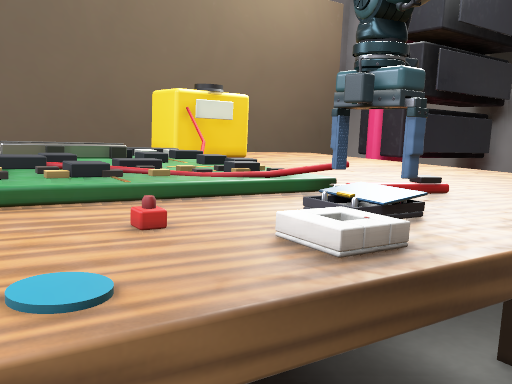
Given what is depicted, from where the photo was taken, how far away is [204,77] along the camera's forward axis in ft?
7.29

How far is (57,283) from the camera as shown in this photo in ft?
0.95

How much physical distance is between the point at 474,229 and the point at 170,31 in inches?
72.01

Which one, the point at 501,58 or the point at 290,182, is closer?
the point at 290,182

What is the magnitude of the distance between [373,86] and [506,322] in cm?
159.6

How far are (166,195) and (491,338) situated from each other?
1.90 m

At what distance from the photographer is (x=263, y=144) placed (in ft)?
8.08

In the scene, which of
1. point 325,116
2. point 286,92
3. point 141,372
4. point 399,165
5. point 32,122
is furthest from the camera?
point 325,116

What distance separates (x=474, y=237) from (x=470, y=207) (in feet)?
0.79

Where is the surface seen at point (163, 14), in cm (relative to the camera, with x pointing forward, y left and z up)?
(207.1, 40.0, 76.7)

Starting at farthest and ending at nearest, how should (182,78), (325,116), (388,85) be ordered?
(325,116), (182,78), (388,85)

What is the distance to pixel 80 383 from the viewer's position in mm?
228

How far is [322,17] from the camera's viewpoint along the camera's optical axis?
8.445ft

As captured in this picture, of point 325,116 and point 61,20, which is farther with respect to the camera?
point 325,116

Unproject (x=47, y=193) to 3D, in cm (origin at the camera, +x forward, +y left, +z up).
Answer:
(57.6, 25.1, -0.2)

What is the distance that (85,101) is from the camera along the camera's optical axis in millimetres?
1934

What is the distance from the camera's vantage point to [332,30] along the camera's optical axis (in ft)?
8.62

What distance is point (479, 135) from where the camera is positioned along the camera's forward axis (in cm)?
249.1

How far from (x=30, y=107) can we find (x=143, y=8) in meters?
0.62

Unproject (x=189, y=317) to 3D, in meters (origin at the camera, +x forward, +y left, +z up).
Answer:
(0.262, 0.036, -0.068)

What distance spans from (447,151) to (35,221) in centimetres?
220.9

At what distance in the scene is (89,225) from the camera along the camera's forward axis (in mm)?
480

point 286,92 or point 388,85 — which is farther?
point 286,92
